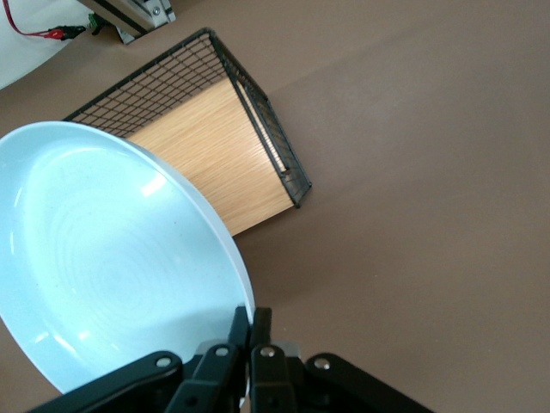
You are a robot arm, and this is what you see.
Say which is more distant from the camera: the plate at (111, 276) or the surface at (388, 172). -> surface at (388, 172)
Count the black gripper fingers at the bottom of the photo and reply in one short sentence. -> There are two black gripper fingers.
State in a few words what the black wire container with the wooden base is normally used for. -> Storing or organizing items
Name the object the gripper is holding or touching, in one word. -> Plate
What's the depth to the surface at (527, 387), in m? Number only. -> 0.495
